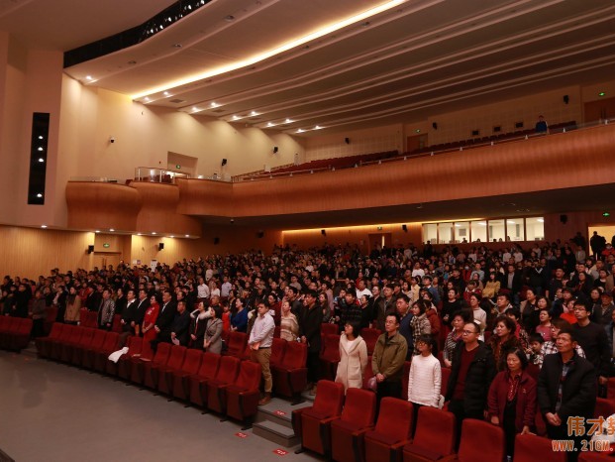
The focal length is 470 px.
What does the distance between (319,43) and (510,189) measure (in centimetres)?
599

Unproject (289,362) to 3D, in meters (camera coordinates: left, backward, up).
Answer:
(0.22, -5.91, -1.65)

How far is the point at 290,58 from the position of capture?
42.3 feet

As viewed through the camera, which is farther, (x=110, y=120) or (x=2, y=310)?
(x=110, y=120)

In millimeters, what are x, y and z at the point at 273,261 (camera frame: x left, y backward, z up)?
(1018, -14323, -917)

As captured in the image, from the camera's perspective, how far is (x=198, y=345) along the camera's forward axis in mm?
6648

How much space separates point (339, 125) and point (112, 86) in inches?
340

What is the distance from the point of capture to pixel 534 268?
27.7 ft

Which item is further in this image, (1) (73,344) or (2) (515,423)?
(1) (73,344)

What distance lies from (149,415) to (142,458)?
4.23 feet

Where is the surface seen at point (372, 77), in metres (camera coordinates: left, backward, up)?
(-1.94, -13.88, 4.54)

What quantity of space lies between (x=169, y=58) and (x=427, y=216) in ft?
30.1

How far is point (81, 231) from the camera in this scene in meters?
15.4

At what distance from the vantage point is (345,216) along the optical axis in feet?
51.4

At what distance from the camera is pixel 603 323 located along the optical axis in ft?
15.7

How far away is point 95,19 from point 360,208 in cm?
868

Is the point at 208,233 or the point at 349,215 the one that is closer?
the point at 349,215

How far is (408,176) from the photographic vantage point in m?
12.5

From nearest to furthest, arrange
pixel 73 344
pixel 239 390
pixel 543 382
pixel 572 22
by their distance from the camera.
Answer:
1. pixel 543 382
2. pixel 239 390
3. pixel 73 344
4. pixel 572 22

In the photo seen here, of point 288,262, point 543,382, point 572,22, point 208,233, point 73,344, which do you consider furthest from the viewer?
point 208,233

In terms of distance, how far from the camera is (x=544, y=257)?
9478mm

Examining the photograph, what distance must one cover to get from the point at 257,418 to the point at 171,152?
13894 millimetres

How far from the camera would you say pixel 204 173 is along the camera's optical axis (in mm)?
18281
